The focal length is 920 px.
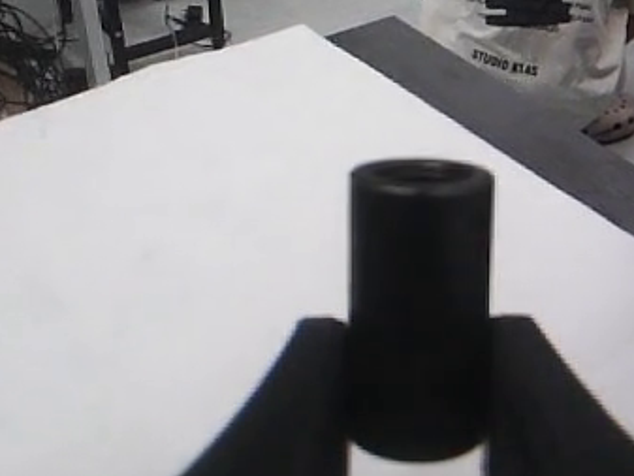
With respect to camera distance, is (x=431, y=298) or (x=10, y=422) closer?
(x=431, y=298)

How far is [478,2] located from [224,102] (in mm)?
961

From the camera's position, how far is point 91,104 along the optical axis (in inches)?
26.88

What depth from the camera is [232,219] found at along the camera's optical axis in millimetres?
572

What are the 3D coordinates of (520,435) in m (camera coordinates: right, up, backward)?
(0.021, -0.020, -0.094)

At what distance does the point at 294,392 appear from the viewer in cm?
9.8

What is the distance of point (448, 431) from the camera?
11.3cm

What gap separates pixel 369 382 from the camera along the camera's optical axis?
113 millimetres

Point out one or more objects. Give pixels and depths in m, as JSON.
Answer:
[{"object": "black sleeve", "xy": [420, 288], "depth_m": 0.109}]

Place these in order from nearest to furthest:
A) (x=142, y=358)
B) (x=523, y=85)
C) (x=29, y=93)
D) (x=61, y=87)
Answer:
(x=142, y=358) < (x=523, y=85) < (x=29, y=93) < (x=61, y=87)

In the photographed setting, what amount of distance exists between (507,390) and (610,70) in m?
1.596

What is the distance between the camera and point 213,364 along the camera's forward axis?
48.4 centimetres

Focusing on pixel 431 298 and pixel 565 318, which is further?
pixel 565 318

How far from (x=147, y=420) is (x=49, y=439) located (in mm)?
43

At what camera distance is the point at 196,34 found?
2275 millimetres

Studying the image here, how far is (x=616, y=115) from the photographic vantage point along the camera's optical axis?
1.847 meters

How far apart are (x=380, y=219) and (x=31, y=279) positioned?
0.462m

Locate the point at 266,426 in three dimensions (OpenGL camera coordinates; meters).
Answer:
(-0.005, -0.018, -0.091)
